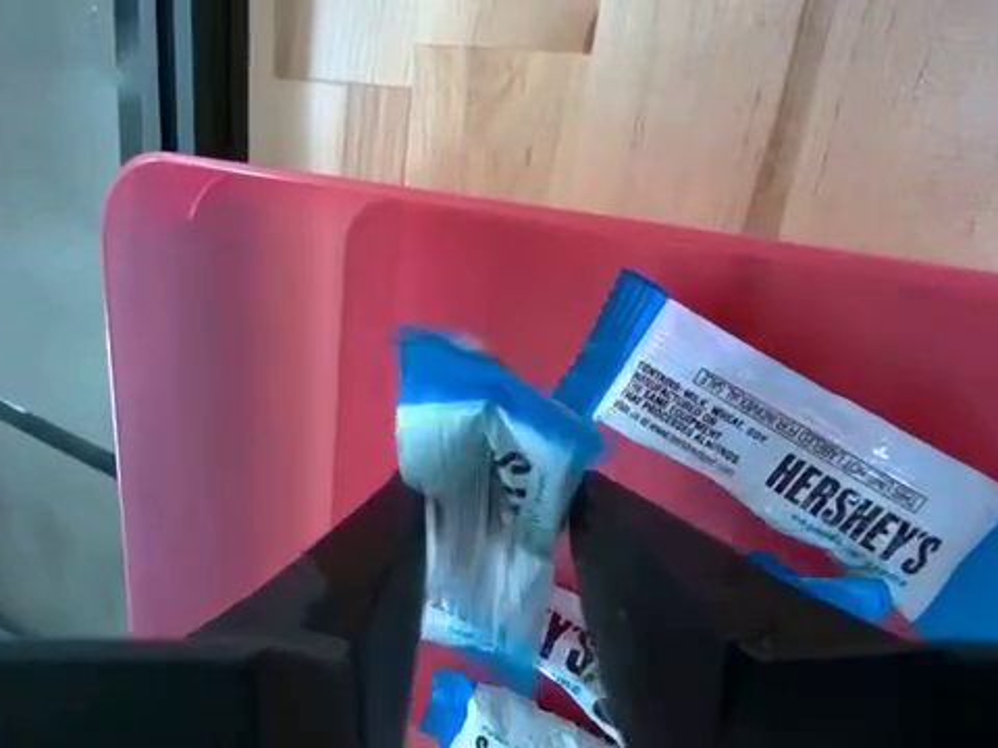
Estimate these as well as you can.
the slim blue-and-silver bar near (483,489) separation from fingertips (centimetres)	1.5
